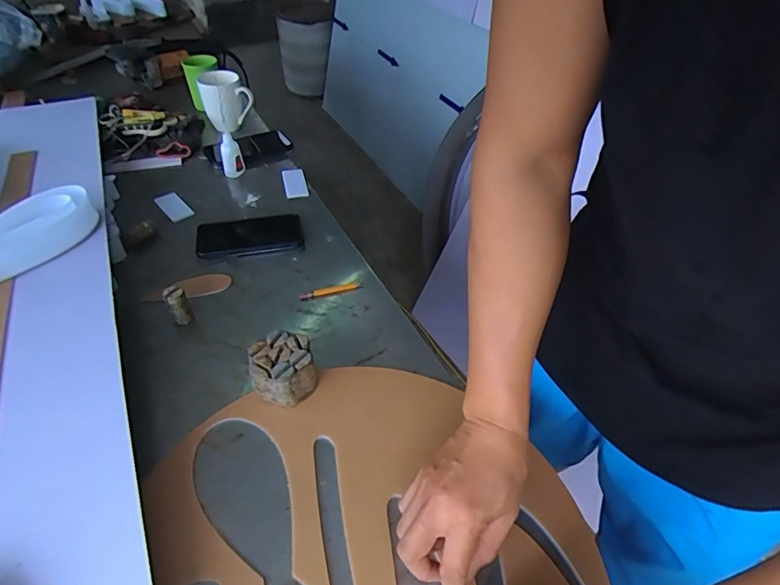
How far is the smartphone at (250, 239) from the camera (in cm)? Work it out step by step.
Edge pixels: (196, 243), (302, 231)
True size across the line of sight ≈ 17.2 cm
Apparent size = √((302 - 196)² + (243 - 231)²) = 107 px
Focal length ≈ 470 px
Depth = focal length · true size / apparent size = 470 · 17.2 / 107 = 75.6 cm
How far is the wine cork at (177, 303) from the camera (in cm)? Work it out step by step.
Edge pixels: (169, 286), (189, 324)
True size across the line of sight ≈ 5.5 cm
Apparent size = √((189 - 169)² + (324 - 286)²) = 43 px
Depth = focal length · true size / apparent size = 470 · 5.5 / 43 = 60.1 cm
